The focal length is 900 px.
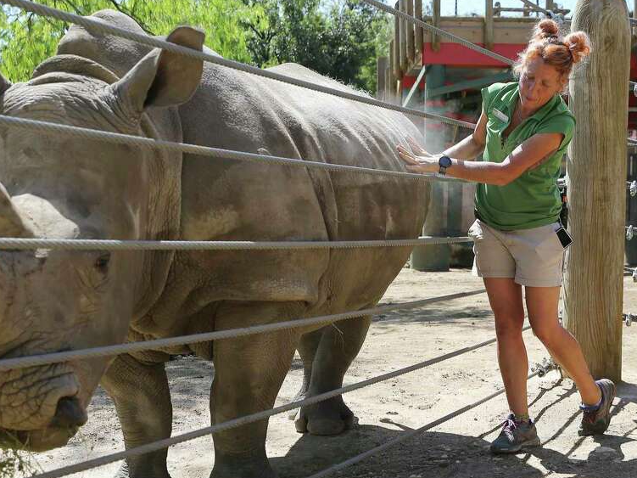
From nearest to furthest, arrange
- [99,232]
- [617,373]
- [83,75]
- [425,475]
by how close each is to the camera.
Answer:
[99,232], [83,75], [425,475], [617,373]

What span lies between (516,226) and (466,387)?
205 centimetres

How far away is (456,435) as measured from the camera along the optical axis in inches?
184

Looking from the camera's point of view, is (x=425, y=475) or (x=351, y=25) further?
(x=351, y=25)

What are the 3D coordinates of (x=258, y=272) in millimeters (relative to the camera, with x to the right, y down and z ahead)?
(-236, 133, 3531)

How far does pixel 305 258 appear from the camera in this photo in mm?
3693

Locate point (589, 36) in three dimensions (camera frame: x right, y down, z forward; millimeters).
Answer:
(1528, -1140, 5138)

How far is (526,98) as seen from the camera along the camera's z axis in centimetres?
400

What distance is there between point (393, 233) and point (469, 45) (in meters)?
1.09

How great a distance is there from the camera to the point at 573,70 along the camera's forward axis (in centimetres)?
515

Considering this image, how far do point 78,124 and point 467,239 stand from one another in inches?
85.2

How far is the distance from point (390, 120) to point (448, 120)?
1.29 meters

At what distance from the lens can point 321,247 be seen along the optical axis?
3.77 meters

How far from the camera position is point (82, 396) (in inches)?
101

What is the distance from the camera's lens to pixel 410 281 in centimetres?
1452

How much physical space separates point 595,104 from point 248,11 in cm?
988

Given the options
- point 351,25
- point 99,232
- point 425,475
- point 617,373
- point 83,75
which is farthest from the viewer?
point 351,25

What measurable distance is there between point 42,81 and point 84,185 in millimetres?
582

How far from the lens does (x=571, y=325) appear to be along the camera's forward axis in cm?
526

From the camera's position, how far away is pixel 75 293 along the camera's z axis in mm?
2567

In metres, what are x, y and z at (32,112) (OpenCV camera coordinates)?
(-0.91, -0.40, 2.89)

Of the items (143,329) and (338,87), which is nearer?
(143,329)

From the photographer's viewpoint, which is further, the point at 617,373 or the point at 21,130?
the point at 617,373
